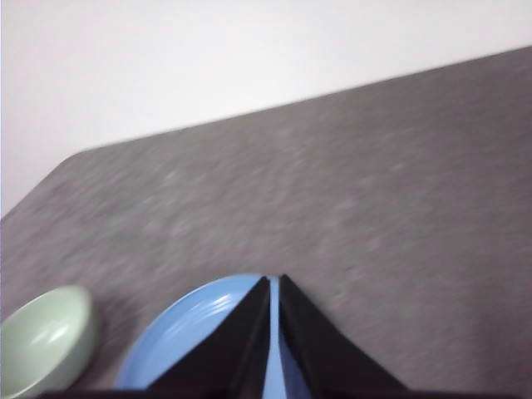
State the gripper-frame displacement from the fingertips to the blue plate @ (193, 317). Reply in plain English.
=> Shift 84 millimetres left, 188 millimetres down and 219 millimetres forward.
